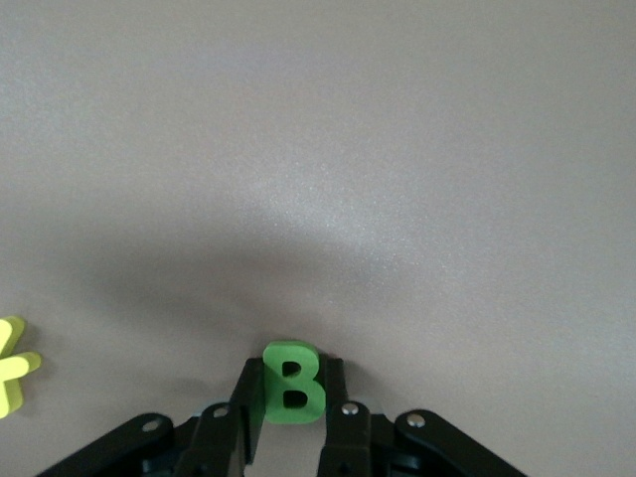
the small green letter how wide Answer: 0.019 meters.
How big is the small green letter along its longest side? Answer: 0.031 meters.
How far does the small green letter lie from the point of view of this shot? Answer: 0.147 meters.
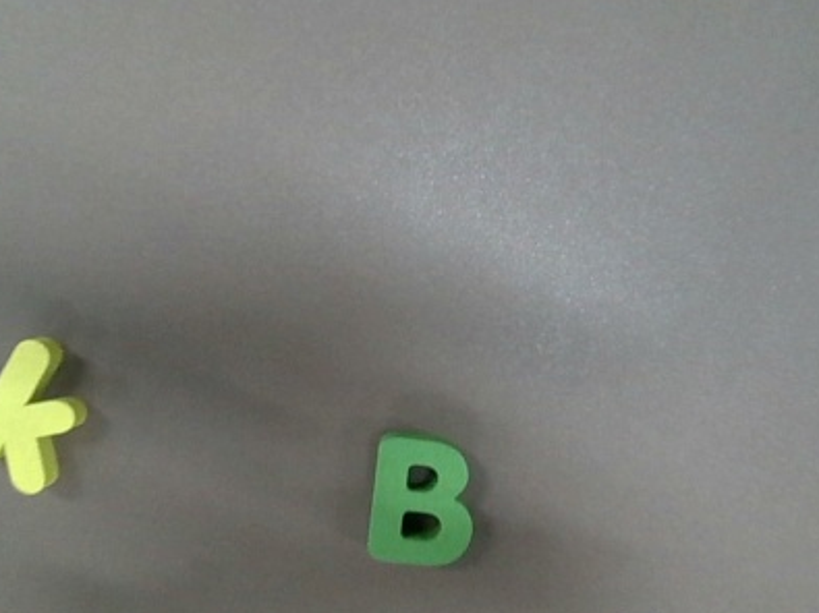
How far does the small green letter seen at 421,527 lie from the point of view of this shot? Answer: 0.197 meters.
